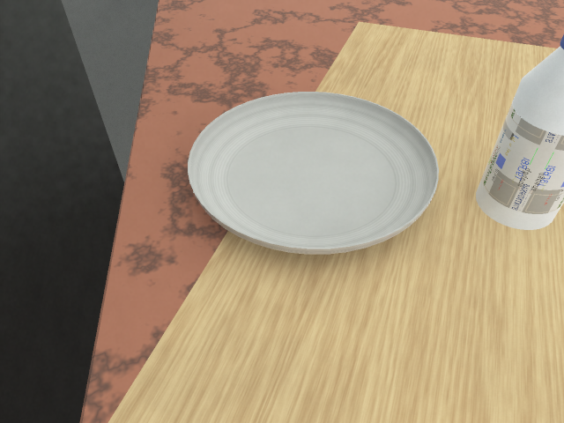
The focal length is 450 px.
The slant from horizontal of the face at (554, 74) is 62 degrees.
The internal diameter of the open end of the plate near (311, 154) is 18 centimetres.
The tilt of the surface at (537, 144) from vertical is 0 degrees.
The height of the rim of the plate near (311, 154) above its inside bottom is 2 centimetres.
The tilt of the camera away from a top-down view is 45 degrees.
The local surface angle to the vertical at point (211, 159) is 67 degrees.
